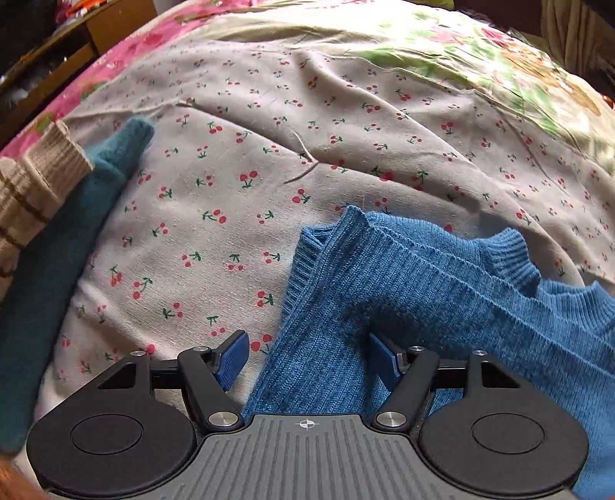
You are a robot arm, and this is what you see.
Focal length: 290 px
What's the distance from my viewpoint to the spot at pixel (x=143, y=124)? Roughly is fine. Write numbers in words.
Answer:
Seven inches
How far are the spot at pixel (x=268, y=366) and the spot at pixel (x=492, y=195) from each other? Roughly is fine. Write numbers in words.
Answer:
Eight inches
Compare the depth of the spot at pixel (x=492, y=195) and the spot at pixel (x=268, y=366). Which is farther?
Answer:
The spot at pixel (x=492, y=195)
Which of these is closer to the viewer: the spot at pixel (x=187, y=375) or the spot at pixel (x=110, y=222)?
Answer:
The spot at pixel (x=187, y=375)
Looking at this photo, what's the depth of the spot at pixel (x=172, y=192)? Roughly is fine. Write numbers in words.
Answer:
Eight inches
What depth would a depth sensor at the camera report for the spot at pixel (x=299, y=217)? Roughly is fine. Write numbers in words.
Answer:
Eight inches
